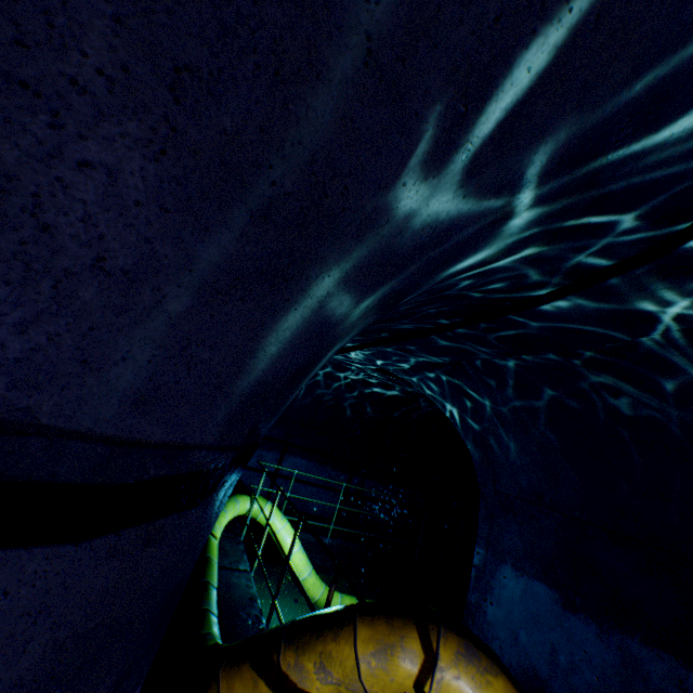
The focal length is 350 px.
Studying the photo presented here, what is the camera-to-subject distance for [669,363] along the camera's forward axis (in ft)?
9.45

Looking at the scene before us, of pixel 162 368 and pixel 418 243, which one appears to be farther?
pixel 418 243

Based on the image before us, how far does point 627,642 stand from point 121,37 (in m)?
5.69

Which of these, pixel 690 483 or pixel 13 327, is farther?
pixel 690 483

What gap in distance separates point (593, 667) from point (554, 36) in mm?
5639

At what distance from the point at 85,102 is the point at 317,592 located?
7779 millimetres

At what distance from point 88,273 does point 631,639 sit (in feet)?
18.1

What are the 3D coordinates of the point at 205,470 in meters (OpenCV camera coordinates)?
(-0.42, 0.36, 1.02)

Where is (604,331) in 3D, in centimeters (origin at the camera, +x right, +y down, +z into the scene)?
(207, -12, 277)

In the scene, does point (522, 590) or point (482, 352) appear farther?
point (522, 590)

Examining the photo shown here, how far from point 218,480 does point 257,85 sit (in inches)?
42.2

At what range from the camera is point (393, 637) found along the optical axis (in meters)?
2.00

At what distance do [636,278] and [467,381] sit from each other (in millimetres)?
3472

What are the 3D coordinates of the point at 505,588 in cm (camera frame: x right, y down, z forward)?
(228, 348, 498)

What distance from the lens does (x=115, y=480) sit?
75 cm

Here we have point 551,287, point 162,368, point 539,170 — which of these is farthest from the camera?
point 551,287

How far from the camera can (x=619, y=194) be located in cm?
145

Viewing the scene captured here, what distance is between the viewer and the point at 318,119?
2.11ft

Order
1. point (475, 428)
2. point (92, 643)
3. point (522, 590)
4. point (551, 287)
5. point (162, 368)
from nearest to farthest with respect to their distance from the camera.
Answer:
point (162, 368), point (92, 643), point (551, 287), point (522, 590), point (475, 428)

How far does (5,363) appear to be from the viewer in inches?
21.1

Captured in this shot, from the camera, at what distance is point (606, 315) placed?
2535 millimetres

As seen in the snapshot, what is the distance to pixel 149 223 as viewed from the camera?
58cm

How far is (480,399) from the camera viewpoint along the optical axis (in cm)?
543
